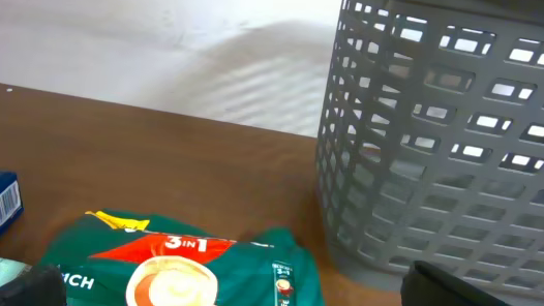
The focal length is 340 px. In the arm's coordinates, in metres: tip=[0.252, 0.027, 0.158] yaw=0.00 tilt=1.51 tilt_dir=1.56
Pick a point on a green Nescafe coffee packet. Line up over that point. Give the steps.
Green Nescafe coffee packet: pixel (188, 285)
Where the gripper would land: below the image
Error right in the image ≈ -0.016 m
Error up in the image ≈ 0.087 m
Image right, in the arm's axes = (cos(yaw), sin(yaw)) = (cos(0.00), sin(0.00)) = (1.000, 0.000)
Image up, in the arm's axes = (-sin(yaw), cos(yaw)) = (0.000, 1.000)
Move = error right × image right + error up × image up = -0.016 × (1.000, 0.000) + 0.087 × (0.000, 1.000) = (-0.016, 0.087) m
Target = tip + move = (0.252, 0.027) + (-0.016, 0.087) = (0.236, 0.114) m
Length of the move = √((-0.016)² + 0.087²) = 0.088 m
Lined up before the move (within 0.02 m)? 0.088 ≥ 0.02, so no
